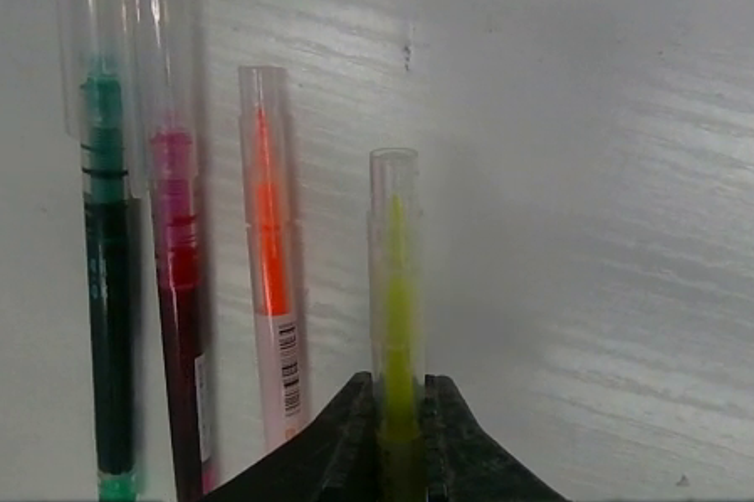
If the image were flipped horizontally, which would be further left, the green pen @ 106,306 or the orange pen @ 274,264?
the orange pen
Splitting the photo into two halves along a vertical line through the gripper, is the green pen @ 106,306 missing from the right or left part?
right
If the yellow pen @ 395,264 rolls and bumps the red pen @ 177,298, does the red pen @ 177,298 get pushed right or left as the camera sees it?
left
With x growing to the right, is centre_x minus the red pen @ 177,298's x greater than zero?
yes
